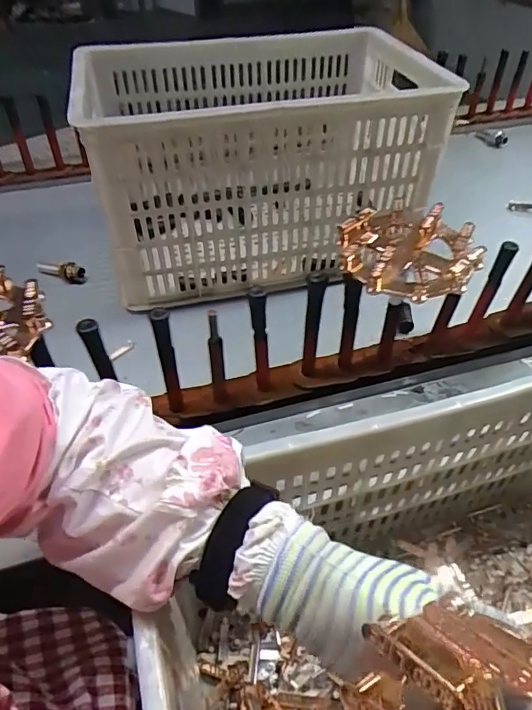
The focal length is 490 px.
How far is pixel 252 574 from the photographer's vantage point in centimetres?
29.4

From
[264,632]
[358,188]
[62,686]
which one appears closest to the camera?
[62,686]

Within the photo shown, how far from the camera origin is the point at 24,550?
45.1cm

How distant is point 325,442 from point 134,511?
0.585ft

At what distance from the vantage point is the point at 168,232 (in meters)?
0.613

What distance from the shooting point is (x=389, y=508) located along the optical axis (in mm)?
564

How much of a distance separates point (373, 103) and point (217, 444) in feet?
1.386

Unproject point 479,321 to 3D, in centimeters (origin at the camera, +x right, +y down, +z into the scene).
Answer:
(27.6, -4.4, 63.1)

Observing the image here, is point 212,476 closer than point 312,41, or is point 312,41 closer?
point 212,476

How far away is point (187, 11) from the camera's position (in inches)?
85.43

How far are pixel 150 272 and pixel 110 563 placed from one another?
0.409 meters

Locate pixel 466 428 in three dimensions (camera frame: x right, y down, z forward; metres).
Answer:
(0.193, 0.071, 0.472)

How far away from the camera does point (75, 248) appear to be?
0.838 m

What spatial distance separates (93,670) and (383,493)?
1.049 feet

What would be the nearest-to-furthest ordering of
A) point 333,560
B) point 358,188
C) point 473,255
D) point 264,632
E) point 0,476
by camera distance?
point 0,476
point 333,560
point 473,255
point 264,632
point 358,188

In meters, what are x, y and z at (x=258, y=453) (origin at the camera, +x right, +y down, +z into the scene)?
(-0.006, 0.083, 0.412)

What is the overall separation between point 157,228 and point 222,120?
0.507 ft

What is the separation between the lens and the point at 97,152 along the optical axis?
1.669 ft

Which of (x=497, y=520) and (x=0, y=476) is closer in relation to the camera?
(x=0, y=476)

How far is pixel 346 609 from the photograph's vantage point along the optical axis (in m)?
0.273

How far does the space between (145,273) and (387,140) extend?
1.143 ft

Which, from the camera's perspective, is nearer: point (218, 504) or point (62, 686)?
point (218, 504)

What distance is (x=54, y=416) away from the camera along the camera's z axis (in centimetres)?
30.6
